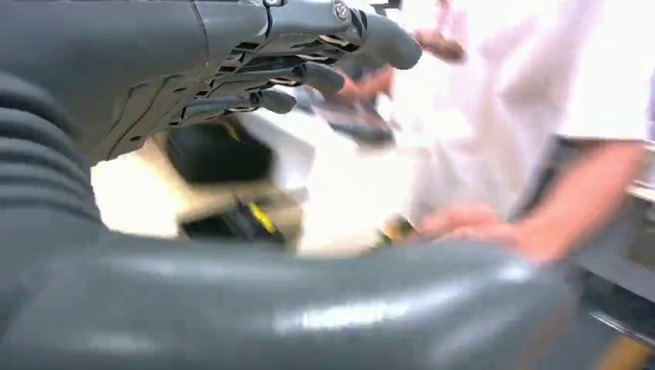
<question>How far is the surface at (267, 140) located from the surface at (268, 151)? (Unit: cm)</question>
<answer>It comes to 3.8 cm.</answer>
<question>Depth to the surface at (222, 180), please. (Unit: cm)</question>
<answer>77.3 cm or so.</answer>
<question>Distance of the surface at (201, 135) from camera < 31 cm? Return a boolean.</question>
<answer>false</answer>
